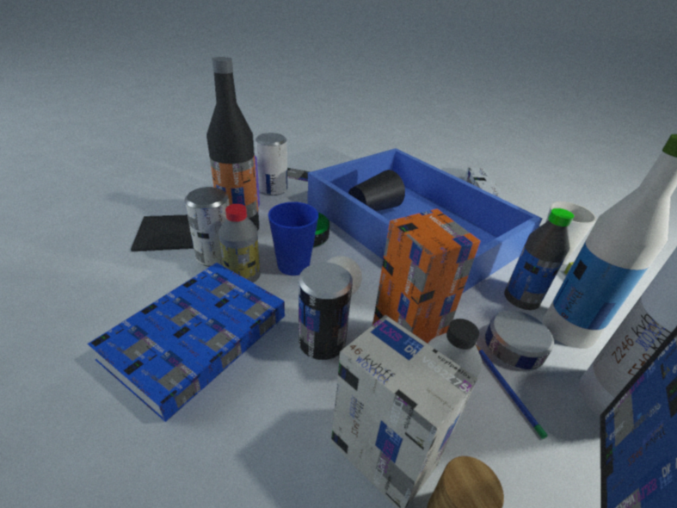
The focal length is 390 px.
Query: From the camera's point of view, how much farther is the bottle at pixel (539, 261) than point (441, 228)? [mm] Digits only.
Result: 150
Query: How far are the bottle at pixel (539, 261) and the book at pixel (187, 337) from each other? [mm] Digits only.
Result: 506
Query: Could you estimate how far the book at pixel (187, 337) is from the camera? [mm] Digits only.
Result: 498
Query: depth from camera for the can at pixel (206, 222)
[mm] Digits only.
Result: 602
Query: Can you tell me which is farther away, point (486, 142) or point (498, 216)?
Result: point (486, 142)
